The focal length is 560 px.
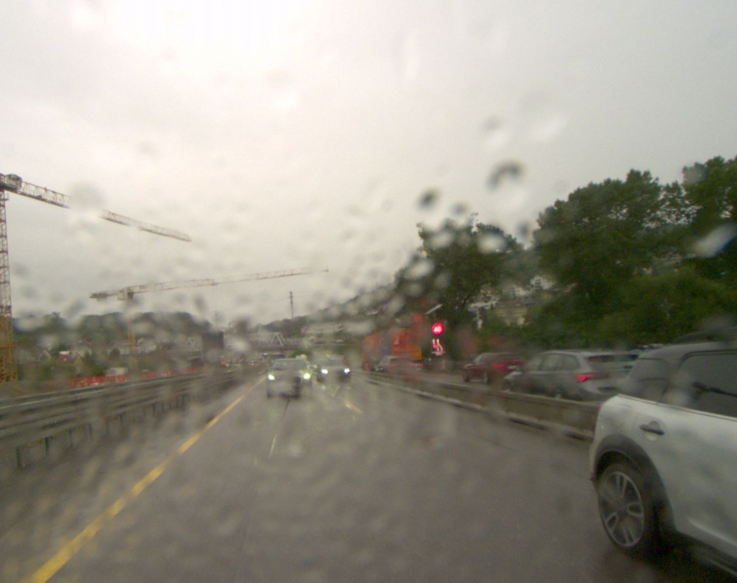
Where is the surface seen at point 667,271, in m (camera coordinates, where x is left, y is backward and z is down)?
(-32.65, -70.57, -1.66)

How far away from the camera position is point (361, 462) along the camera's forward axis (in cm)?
838

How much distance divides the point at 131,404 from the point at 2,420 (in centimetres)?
591

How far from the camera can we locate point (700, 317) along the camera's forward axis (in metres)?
67.7

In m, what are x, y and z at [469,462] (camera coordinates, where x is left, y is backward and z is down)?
(-1.40, -8.38, 2.55)

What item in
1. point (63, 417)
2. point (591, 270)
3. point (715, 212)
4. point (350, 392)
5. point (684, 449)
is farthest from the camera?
point (591, 270)

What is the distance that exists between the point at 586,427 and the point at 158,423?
40.4 ft

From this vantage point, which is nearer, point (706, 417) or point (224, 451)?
point (706, 417)

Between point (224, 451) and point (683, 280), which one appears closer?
point (224, 451)

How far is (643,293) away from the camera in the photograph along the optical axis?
72.2 meters

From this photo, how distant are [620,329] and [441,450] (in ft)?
221

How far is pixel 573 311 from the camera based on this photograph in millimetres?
85938

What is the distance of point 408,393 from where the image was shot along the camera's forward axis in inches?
867

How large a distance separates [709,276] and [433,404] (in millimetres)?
77946

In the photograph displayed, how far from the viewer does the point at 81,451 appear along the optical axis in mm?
9993

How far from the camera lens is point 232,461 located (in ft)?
28.0

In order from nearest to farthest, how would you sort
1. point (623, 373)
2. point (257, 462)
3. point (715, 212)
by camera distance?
point (623, 373), point (257, 462), point (715, 212)

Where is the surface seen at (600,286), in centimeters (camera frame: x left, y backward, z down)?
(-3104, -8538, -6)

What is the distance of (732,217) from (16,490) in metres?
86.8

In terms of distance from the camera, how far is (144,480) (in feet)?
23.7

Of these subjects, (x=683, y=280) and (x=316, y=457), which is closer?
(x=316, y=457)

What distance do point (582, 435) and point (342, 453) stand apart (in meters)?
5.17

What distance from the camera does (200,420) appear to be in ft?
47.0
